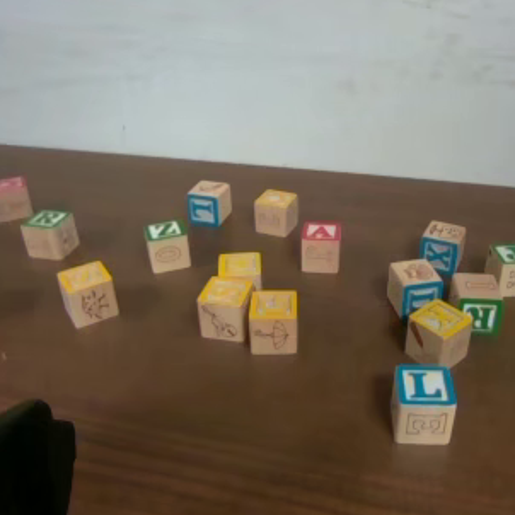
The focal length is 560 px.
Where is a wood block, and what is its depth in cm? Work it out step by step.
Pixel: (271, 321)
Endpoints: (273, 290), (273, 353)
Span in pixels = 353 - 290 = 63 px
Real span ~ 4.1 cm
Distance = focal length * real span / span in pixels = 560 * 4.1 / 63 = 36.4 cm
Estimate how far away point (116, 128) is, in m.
0.66
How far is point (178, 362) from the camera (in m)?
0.36
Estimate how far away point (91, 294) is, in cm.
37.9
